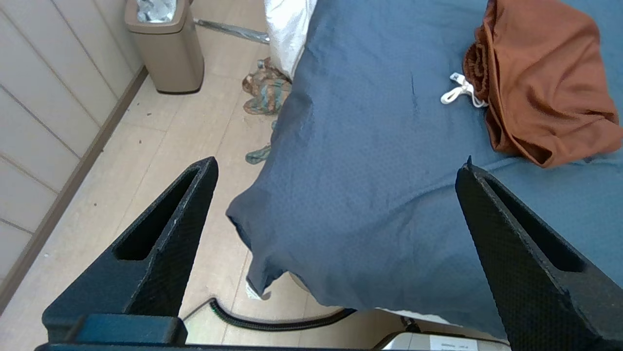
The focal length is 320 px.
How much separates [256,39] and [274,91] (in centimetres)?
28.2

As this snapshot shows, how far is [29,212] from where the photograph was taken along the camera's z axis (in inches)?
31.74

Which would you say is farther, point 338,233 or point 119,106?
point 119,106

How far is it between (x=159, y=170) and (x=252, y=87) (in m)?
0.398

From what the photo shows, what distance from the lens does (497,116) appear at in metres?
0.436

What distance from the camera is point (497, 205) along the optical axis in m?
0.097

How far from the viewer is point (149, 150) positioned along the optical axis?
973 millimetres

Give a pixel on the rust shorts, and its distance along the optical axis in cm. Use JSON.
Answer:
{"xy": [540, 82], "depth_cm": 45.3}

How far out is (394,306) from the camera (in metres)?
0.432

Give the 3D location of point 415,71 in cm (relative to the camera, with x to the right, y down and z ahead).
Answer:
(16.5, -16.9, 48.7)

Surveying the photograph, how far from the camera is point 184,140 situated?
0.992 meters

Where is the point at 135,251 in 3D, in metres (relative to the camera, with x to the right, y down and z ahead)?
(-0.049, 0.020, 0.088)

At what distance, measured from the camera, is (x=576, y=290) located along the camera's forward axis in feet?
0.237

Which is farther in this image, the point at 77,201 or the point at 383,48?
the point at 77,201

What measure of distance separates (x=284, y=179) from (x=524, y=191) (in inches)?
13.23

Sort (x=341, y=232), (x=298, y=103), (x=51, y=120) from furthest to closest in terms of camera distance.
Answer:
(x=51, y=120)
(x=298, y=103)
(x=341, y=232)

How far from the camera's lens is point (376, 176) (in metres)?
0.410

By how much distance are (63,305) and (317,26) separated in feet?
1.834
